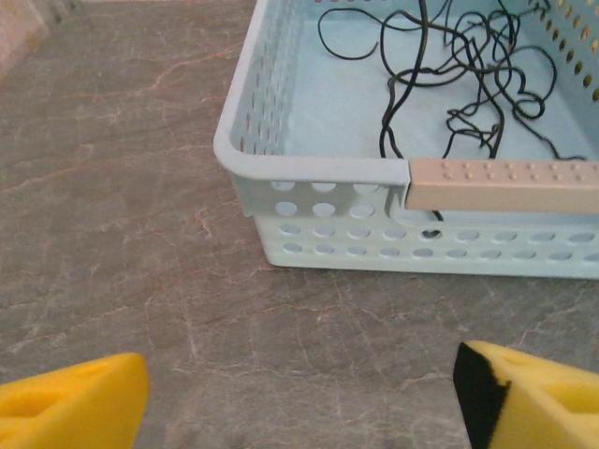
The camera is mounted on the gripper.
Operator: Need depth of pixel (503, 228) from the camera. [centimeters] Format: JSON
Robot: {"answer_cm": 14.2}
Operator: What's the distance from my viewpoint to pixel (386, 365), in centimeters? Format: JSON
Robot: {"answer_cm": 16.0}
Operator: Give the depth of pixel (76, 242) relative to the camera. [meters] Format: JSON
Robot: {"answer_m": 0.211}
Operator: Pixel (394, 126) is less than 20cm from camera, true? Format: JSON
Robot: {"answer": false}
